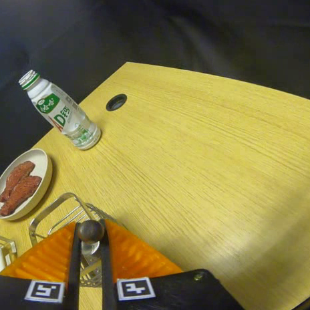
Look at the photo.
Estimate the extra distance from the camera to the spot at [195, 68] compared with the white oval plate at pixel [22, 183]. Tell me briefly.
Answer: 0.347 meters more distance.
Estimate the extra distance from the camera to the spot at [108, 212] compared with the small dark rounded knob at pixel [90, 230]. Tell me briefly.
Answer: 0.174 meters more distance.
Estimate the extra distance from the camera to the spot at [175, 126] compared with the spot at [71, 235]. Tell me briefly.
Answer: 0.221 meters more distance.
Estimate the extra distance from the camera to the spot at [87, 71] compared with the spot at [208, 198]. Tell me briefly.
Answer: 0.364 meters more distance.
How far away from the viewer does the spot at [77, 178] sit? Tell me briefly.
Answer: Looks like 0.367 meters.
Determine the distance from the spot at [87, 71] to the white oval plate at pixel [22, 183]. Tell me briefly.
Answer: 0.432 meters
